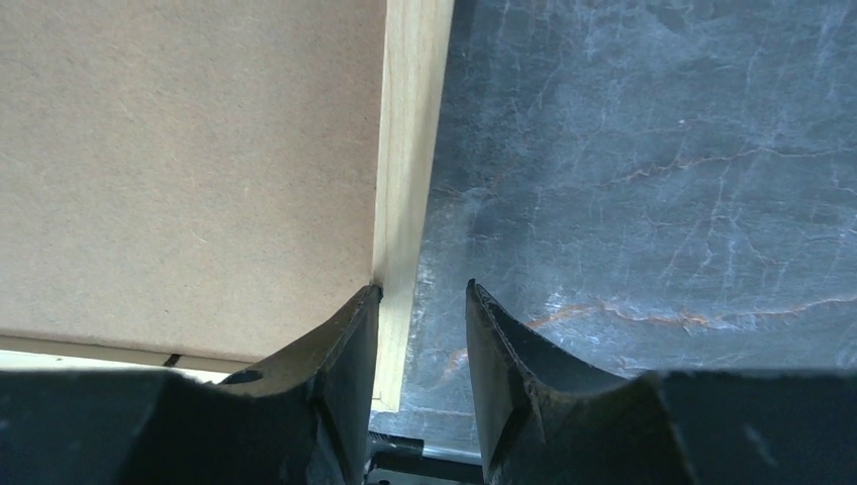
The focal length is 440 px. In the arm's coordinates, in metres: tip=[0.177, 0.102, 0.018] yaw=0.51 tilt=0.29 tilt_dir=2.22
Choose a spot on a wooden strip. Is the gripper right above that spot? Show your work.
Wooden strip: pixel (417, 93)
Going straight down, the gripper lands at: (423, 263)
Gap right in the picture ≈ -0.001 m
Gap up in the picture ≈ 0.066 m
Picture right, in the arm's axes = (cos(yaw), sin(yaw)) = (cos(0.51), sin(0.51)) = (0.873, 0.488)
Picture up, in the arm's axes = (-sin(yaw), cos(yaw)) = (-0.488, 0.873)
Move = gap right * picture right + gap up * picture up = -0.001 * (0.873, 0.488) + 0.066 * (-0.488, 0.873) = (-0.033, 0.057) m
New position = tip + move = (0.177, 0.102) + (-0.033, 0.057) = (0.144, 0.159) m
Length of the move = sqrt((-0.033)^2 + 0.057^2) = 0.066 m
Lined up (within 0.02 m)? 0.066 >= 0.02, so no
